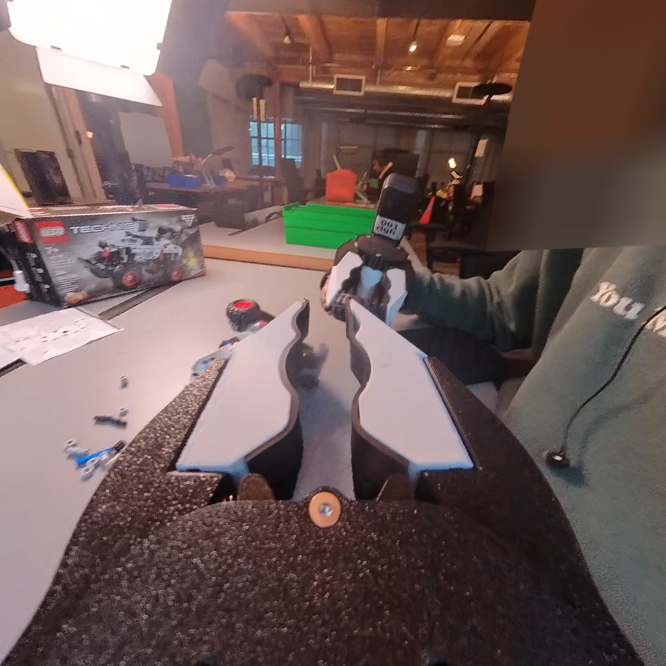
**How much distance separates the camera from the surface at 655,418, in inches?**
7.5 in or so.

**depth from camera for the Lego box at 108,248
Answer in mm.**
I'd estimate 481 mm.

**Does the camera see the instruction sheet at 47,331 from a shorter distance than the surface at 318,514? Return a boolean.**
False

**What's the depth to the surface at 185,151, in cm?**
The camera is 265.9 cm from the surface at 185,151.

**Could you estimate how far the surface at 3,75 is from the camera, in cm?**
The depth is 290.2 cm.

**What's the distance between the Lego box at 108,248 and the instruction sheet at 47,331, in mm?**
The distance is about 169 mm.

